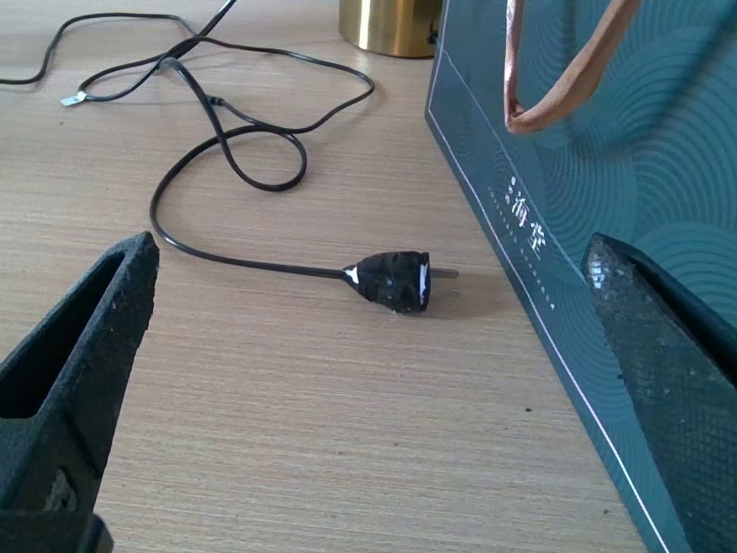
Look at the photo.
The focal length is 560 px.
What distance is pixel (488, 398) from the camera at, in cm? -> about 26.2 cm
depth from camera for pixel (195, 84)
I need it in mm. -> about 425 mm
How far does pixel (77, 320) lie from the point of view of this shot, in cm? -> about 8.8 cm
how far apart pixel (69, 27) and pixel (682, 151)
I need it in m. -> about 0.528 m
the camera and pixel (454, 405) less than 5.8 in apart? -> no
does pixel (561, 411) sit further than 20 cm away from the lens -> yes
